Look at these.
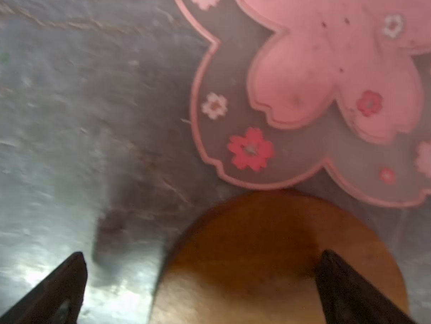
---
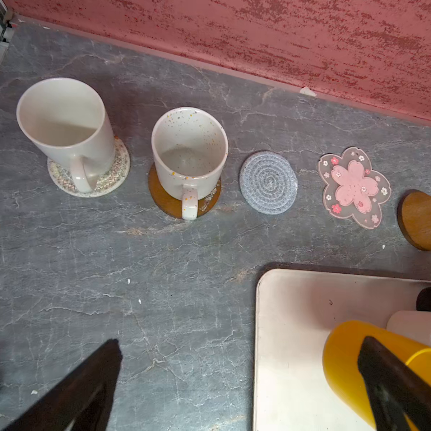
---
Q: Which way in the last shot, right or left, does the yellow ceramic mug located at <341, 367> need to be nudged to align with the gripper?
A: Left.
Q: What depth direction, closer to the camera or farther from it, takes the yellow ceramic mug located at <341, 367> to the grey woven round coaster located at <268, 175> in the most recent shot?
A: Farther.
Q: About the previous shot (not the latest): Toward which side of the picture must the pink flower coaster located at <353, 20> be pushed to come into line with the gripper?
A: Left.
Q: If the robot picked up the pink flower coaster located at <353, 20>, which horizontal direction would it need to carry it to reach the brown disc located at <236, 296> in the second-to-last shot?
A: Left.
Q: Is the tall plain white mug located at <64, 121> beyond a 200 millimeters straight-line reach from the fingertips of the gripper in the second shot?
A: Yes.
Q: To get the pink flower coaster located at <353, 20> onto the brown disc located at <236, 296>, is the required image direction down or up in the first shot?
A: Down.
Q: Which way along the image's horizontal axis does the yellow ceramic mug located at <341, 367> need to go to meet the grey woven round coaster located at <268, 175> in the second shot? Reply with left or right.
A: Left.
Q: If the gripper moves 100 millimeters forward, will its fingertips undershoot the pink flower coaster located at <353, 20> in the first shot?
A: No.
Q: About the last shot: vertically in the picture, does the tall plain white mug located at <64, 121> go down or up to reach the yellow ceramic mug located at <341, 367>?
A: Down.
